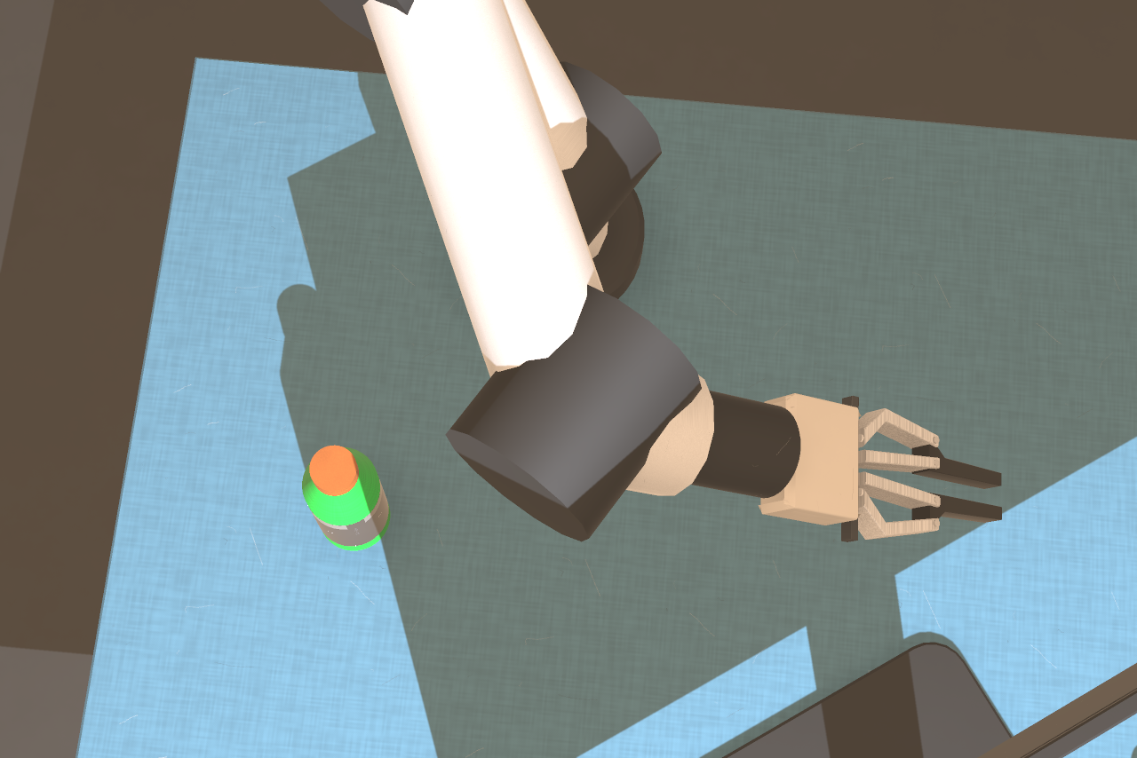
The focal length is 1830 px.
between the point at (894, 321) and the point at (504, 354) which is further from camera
Out of the point at (894, 321) and the point at (504, 354), the one further from the camera is the point at (894, 321).

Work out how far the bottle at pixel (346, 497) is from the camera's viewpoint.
Looking through the camera, the bottle at pixel (346, 497) is about 46.0 inches away.

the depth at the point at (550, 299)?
The estimated depth of the point at (550, 299) from the camera is 39.0 inches.

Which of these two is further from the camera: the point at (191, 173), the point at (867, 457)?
Of the point at (191, 173) and the point at (867, 457), the more remote from the camera is the point at (191, 173).

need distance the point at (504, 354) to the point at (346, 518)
As the crow flies, the point at (504, 354) to the point at (346, 518) is 9.4 inches.

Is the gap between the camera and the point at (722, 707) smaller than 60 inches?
yep

